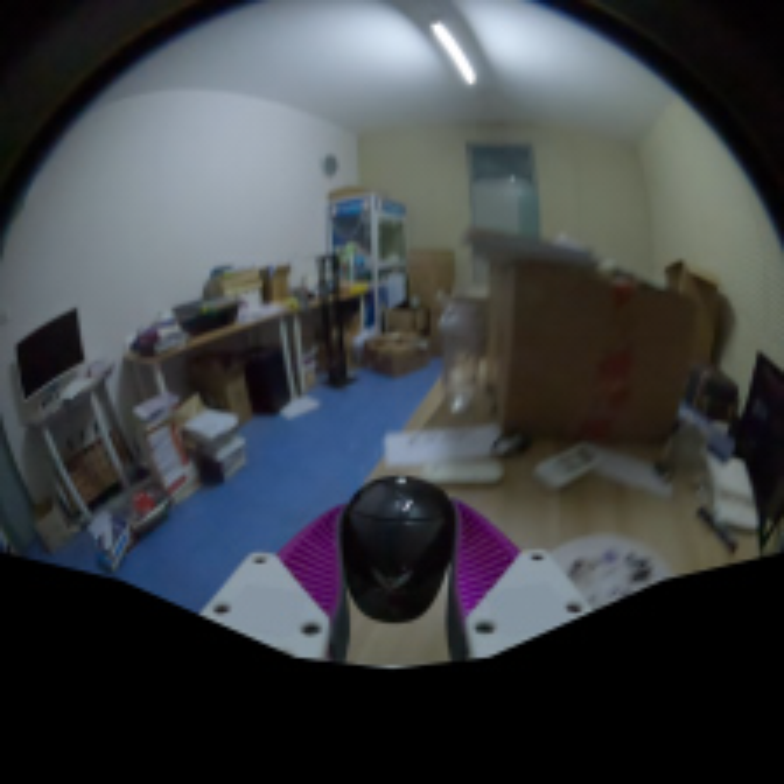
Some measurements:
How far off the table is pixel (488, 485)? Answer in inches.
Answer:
Approx. 0.0 inches
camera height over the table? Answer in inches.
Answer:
Approx. 11.9 inches
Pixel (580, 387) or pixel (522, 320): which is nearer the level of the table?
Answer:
Pixel (580, 387)
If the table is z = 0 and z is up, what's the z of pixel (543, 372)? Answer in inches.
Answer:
Approx. 5.4 inches
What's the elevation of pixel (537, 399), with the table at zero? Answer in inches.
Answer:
Approx. 3.3 inches
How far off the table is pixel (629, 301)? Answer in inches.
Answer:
Approx. 10.9 inches
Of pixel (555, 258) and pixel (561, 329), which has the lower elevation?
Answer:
Pixel (561, 329)
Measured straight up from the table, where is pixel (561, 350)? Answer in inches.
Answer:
Approx. 7.0 inches
